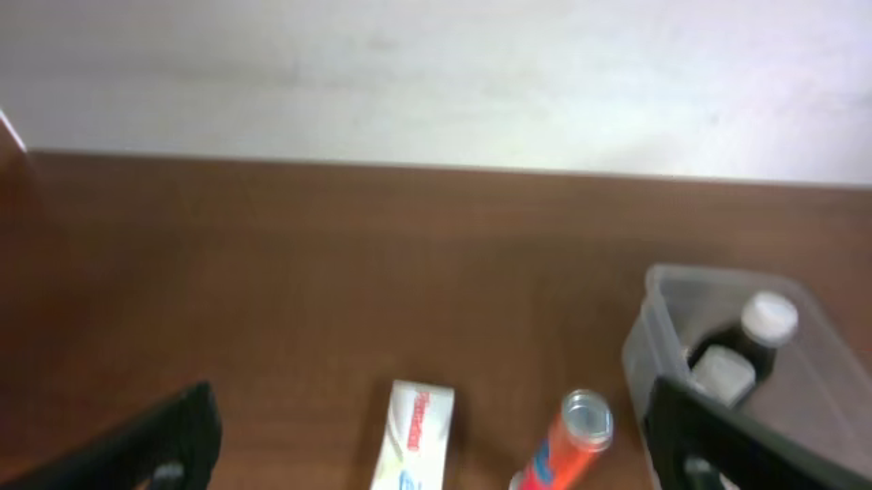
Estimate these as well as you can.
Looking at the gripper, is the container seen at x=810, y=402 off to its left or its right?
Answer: right
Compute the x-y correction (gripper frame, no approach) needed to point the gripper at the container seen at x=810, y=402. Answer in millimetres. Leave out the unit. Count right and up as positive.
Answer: 298, -195
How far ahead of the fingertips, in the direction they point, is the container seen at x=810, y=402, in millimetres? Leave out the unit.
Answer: 190
